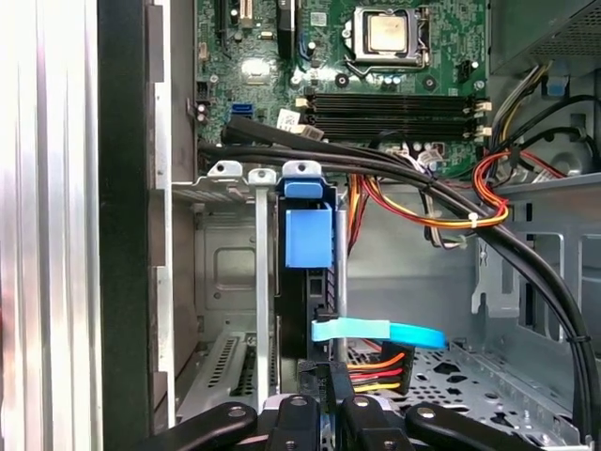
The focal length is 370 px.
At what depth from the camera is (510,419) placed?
210mm

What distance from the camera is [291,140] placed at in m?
0.238

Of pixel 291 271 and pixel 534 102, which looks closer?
pixel 291 271

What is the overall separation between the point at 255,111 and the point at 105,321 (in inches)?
8.33

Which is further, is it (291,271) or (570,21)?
(570,21)

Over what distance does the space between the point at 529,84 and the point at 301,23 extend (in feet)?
0.638

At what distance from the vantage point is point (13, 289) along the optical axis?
1.024ft

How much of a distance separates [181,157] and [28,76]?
6.89 inches

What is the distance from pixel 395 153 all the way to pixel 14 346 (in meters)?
0.357

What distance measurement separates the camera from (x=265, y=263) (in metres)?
0.170

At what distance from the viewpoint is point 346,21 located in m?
0.309

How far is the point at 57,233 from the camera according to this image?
0.313 meters

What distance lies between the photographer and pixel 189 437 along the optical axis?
0.092 m

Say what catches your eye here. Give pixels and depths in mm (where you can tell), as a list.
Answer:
- flat light-blue data cable (376,332)
- disk (308,241): 167 mm
- green motherboard (329,58): 309 mm
- drive cage (225,263): 318 mm

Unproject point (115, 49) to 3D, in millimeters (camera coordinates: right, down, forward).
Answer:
(-73, -71, 144)

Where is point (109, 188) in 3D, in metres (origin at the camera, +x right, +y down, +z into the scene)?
(-0.075, -0.016, 0.145)

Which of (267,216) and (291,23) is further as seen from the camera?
(291,23)

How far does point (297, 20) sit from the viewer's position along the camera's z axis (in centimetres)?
27.9
